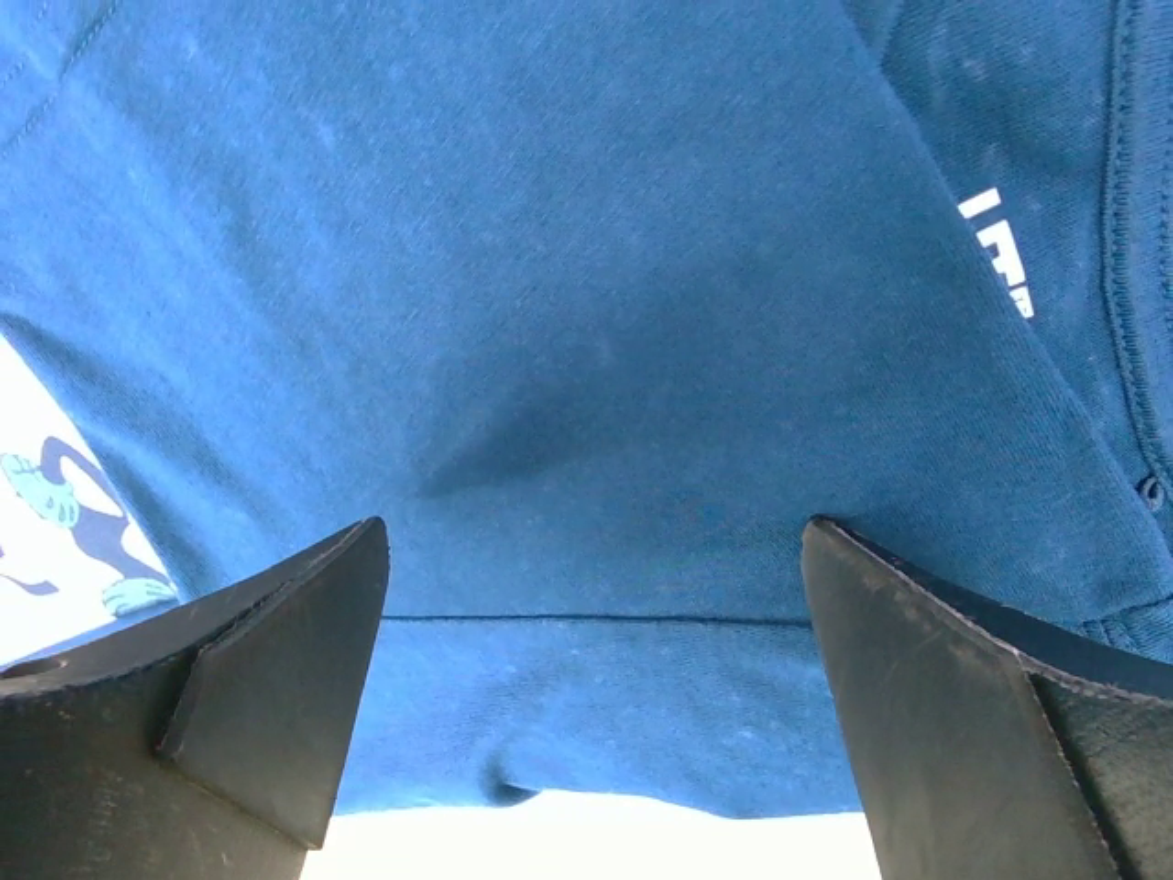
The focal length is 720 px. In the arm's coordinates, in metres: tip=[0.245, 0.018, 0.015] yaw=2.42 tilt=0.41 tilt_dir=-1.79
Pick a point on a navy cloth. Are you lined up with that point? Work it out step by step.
Navy cloth: at (596, 292)
Going straight down, the gripper lands at: (601, 518)
Offset right in the image ≈ 0.000 m
Offset up in the image ≈ 0.050 m
Image right, in the arm's axes = (cos(yaw), sin(yaw)) = (cos(2.42), sin(2.42)) = (-0.751, 0.661)
Image up, in the arm's axes = (-sin(yaw), cos(yaw)) = (-0.661, -0.751)
Move = offset right × image right + offset up × image up = 0.000 × (-0.751, 0.661) + 0.050 × (-0.661, -0.751) = (-0.033, -0.038) m
Goal = tip + move = (0.245, 0.018) + (-0.033, -0.038) = (0.212, -0.020) m
Length of the move = √((-0.033)² + (-0.038)²) = 0.050 m
Lined up (within 0.02 m)? 0.050 ≥ 0.02, so no
